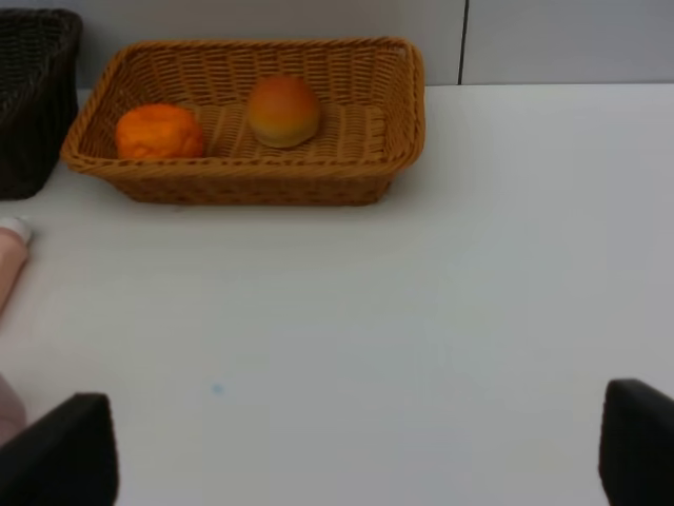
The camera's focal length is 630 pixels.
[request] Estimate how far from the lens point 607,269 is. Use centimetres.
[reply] Somewhere near 47.8 centimetres.
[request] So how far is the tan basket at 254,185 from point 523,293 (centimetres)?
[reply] Estimated: 22.6 centimetres.
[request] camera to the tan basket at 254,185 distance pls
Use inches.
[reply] The depth is 20.2 inches.
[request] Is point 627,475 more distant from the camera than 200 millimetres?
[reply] No
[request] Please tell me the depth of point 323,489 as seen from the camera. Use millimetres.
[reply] It's roughly 378 millimetres from the lens.
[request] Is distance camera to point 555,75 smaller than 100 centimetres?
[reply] Yes
